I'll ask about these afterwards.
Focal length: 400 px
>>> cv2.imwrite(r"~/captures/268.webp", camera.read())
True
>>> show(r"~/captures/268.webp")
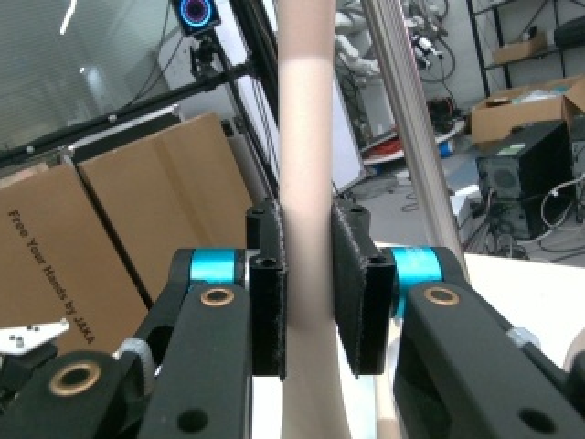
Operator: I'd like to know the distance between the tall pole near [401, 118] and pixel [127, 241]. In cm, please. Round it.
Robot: 187 centimeters
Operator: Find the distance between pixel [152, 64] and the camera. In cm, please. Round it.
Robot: 273 centimeters
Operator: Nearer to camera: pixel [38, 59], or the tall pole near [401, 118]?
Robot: the tall pole near [401, 118]
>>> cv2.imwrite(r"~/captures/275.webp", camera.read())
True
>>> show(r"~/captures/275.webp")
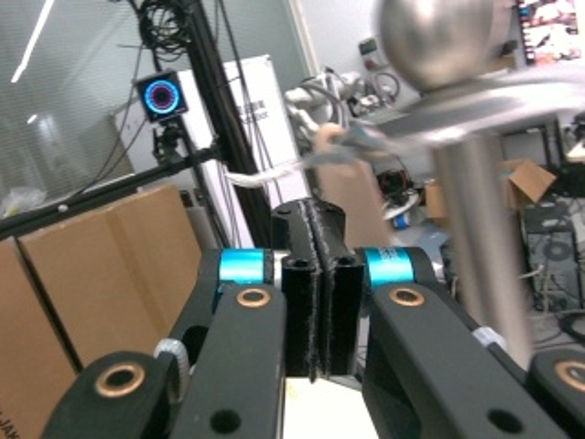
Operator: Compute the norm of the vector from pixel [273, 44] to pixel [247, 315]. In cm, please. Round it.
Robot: 357 centimeters
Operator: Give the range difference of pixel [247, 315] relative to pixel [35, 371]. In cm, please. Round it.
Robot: -150 centimeters
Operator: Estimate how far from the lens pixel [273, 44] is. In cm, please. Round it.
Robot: 332 centimeters
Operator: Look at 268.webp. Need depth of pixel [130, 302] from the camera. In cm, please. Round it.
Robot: 192 centimeters
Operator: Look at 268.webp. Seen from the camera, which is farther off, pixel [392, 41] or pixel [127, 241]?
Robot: pixel [127, 241]
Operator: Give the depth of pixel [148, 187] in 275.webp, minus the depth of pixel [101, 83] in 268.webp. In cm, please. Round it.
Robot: -49 centimeters
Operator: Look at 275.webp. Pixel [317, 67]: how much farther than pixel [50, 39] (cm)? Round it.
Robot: 116 centimeters
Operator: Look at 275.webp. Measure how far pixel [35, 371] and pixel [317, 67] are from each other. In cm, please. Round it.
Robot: 308 centimeters
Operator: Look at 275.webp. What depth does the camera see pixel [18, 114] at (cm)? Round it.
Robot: 226 centimeters
